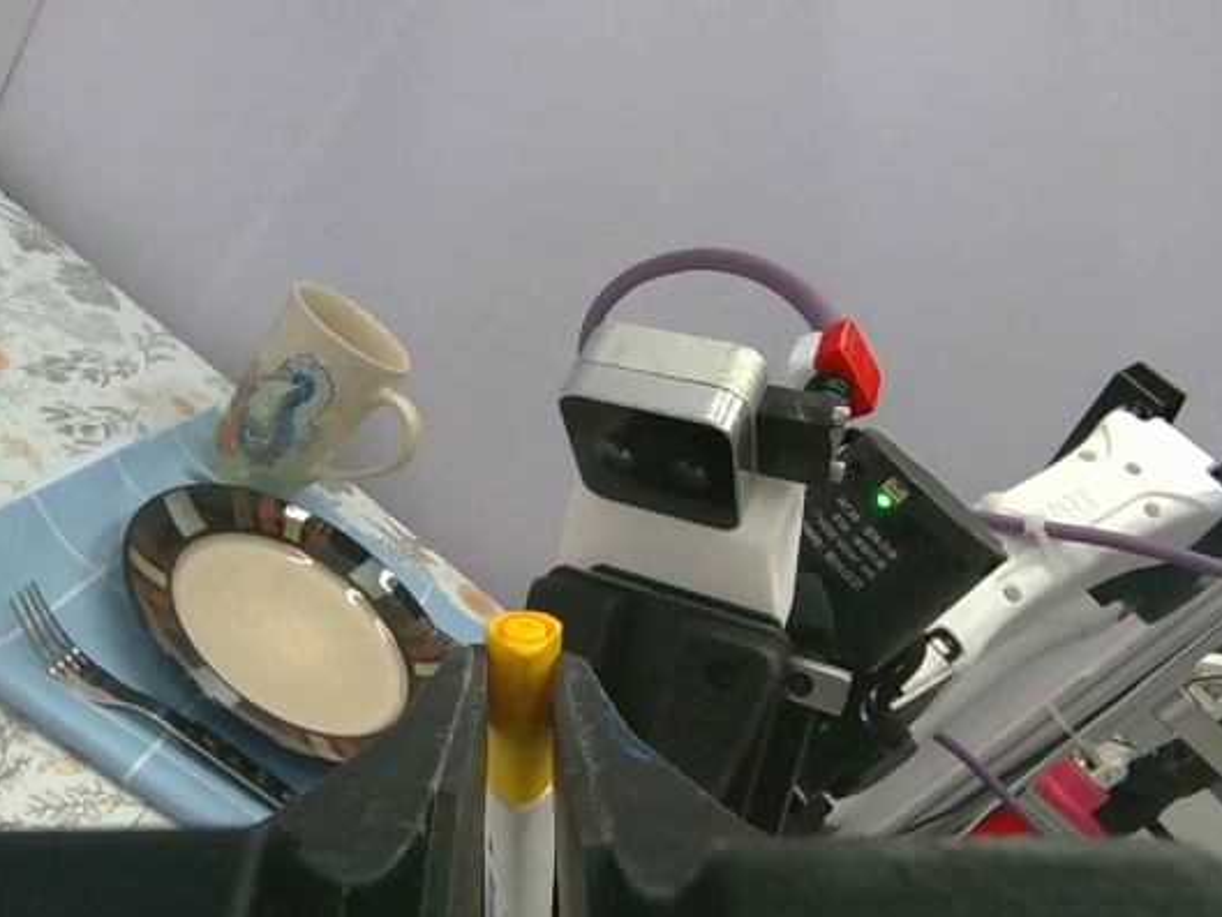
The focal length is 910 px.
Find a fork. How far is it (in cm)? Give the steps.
Location: (65, 659)
Edges: (10, 604), (263, 803)
Apparent span = √((263 - 10)² + (803 - 604)²) = 322 px
Physical span ≈ 15.0 cm
Distance = focal length × physical span / apparent span = 910 × 15.0 / 322 = 42.4 cm
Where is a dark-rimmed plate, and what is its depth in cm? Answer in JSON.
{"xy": [356, 647], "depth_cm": 57.2}
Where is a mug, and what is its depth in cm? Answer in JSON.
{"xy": [326, 368], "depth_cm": 59.0}
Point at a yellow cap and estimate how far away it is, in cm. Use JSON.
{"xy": [523, 640], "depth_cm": 13.9}
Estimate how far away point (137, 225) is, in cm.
78.3
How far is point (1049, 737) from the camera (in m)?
0.770
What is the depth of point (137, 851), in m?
0.034
